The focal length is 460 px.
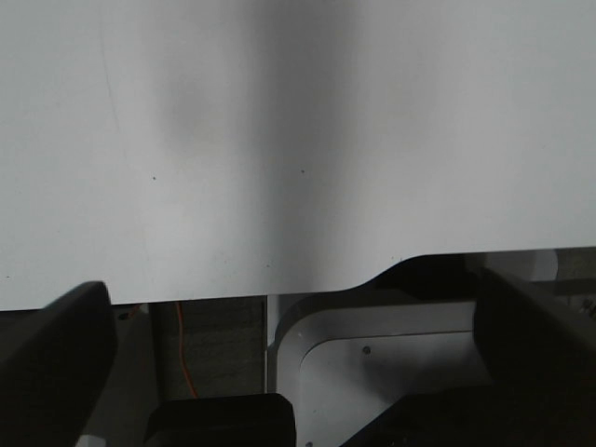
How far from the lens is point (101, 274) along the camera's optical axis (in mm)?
302

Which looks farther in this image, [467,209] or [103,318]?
[467,209]

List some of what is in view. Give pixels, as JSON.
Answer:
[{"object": "white base plate", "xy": [392, 372]}, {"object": "orange cable", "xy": [183, 364]}]

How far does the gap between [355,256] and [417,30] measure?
0.146 m

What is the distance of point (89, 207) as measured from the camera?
287 mm

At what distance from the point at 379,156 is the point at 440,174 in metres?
0.042

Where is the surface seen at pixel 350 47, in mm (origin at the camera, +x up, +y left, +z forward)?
(90, -31, 264)

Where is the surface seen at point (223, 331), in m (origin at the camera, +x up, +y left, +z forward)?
(-0.337, 0.191, 1.215)

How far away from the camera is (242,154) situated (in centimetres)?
28.2

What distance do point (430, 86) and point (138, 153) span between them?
0.179m

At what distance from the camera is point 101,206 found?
0.942 ft

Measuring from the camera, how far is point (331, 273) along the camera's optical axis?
12.35 inches

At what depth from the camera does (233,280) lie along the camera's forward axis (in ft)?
1.019

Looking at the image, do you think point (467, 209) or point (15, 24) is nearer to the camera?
point (15, 24)

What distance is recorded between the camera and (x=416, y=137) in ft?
0.936

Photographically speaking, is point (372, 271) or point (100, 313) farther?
point (372, 271)

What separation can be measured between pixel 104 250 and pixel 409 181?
0.658 ft

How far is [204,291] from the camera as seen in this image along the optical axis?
31.2 centimetres
